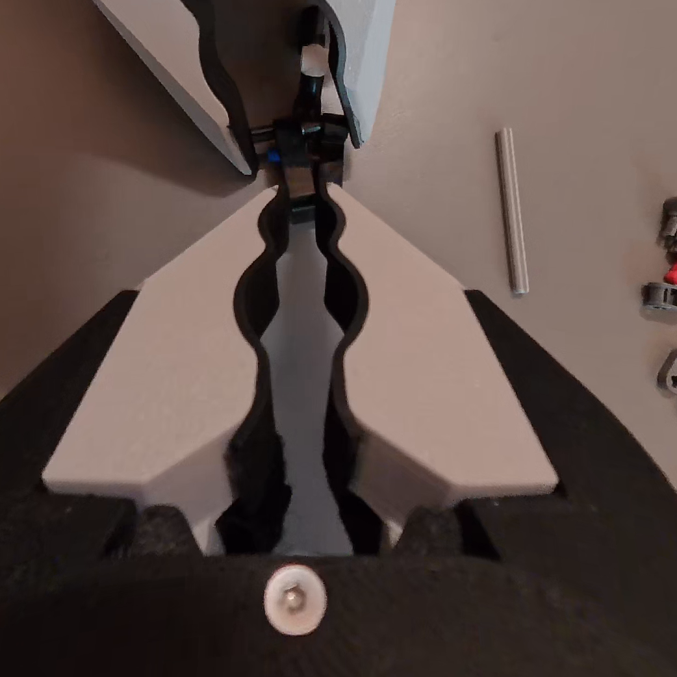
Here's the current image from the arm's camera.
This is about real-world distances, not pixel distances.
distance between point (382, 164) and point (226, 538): 0.124 meters
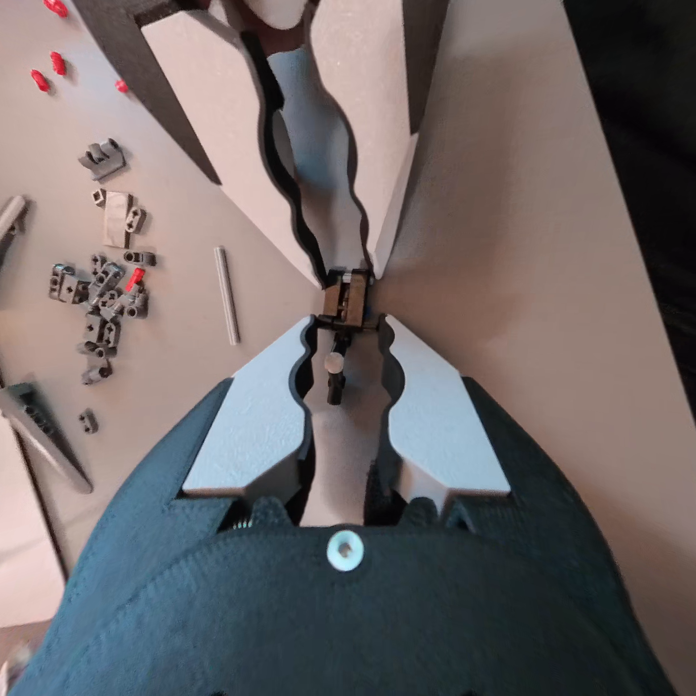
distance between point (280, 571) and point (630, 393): 0.169 meters
